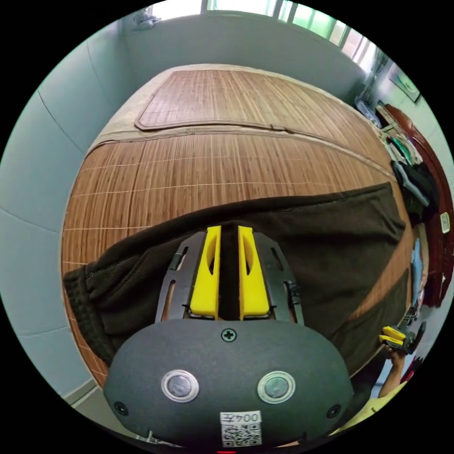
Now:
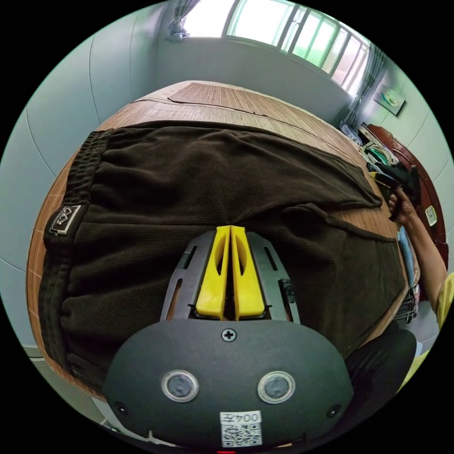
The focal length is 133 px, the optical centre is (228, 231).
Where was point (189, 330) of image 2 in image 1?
on the gripper
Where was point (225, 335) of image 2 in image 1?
on the gripper
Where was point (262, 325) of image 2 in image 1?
on the gripper
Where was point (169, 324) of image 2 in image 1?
on the gripper
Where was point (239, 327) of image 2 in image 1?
on the gripper
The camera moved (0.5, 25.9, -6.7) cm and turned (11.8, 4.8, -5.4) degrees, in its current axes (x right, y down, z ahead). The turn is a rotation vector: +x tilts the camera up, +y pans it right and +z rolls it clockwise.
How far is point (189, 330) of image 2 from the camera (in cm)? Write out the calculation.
Same point in image 1: it moves with the camera, so can't triangulate
Depth by eye ≈ 4.6 cm
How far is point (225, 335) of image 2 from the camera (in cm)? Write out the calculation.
Same point in image 1: it moves with the camera, so can't triangulate
Depth by eye ≈ 4.7 cm
